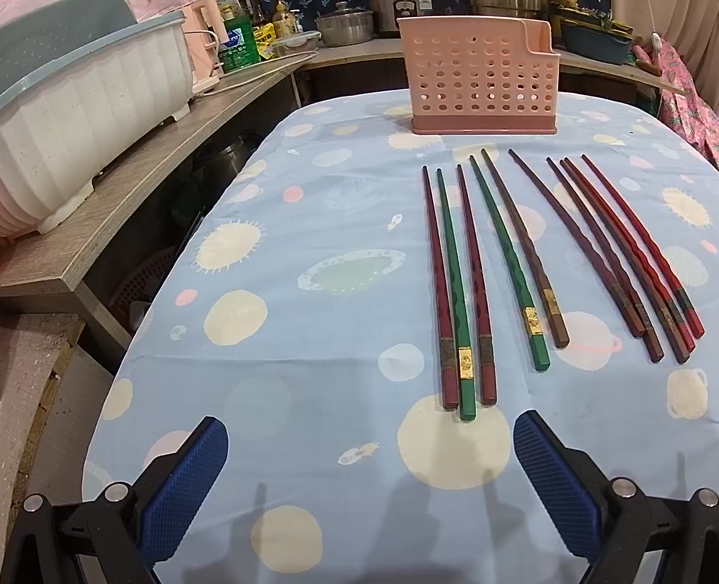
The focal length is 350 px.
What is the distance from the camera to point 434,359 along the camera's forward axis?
0.184 metres

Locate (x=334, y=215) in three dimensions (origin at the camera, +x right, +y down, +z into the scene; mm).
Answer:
(-21, -64, 291)

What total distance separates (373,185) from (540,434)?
0.885 ft

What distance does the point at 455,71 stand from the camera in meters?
0.325

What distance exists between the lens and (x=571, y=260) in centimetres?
21.3

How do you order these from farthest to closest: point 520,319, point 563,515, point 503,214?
point 503,214
point 520,319
point 563,515

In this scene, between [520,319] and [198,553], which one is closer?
[198,553]

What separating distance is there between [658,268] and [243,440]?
0.305m

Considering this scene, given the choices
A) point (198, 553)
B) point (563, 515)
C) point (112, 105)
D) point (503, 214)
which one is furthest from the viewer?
point (112, 105)

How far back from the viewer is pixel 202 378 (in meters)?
0.200

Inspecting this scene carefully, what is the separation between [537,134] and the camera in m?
0.352

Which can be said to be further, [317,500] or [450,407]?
[450,407]

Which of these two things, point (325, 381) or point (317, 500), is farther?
point (325, 381)

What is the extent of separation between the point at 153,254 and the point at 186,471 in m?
0.772

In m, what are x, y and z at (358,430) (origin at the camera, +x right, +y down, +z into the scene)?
(-0.001, 0.068, 0.163)

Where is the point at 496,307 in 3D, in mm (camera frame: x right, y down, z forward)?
(82, 9, 199)

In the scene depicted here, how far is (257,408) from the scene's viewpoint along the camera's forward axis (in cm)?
18.1

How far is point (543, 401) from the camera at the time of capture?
0.504ft

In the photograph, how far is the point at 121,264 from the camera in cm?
62.1

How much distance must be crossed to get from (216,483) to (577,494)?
16.3 cm

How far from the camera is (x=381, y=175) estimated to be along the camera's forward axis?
0.326 m

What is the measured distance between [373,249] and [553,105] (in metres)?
0.311

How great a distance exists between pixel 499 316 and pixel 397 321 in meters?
0.061
